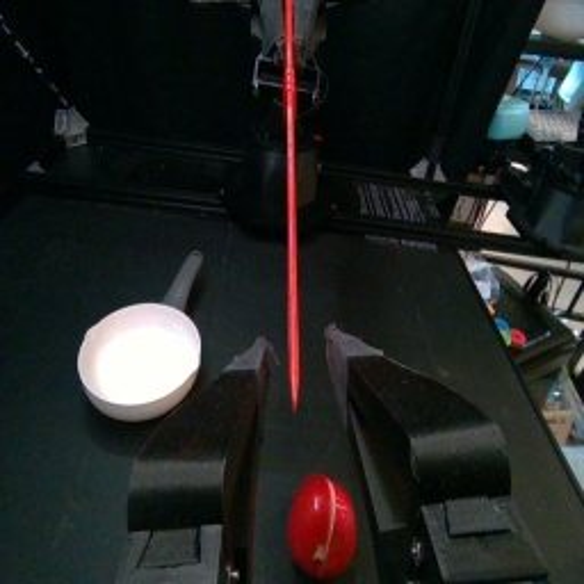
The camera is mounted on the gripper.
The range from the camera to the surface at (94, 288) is 45.3 centimeters.
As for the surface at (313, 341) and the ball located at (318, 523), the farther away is the surface at (313, 341).
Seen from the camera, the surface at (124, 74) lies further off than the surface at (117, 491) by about 39.0 centimeters.
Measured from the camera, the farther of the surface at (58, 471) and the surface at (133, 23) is the surface at (133, 23).
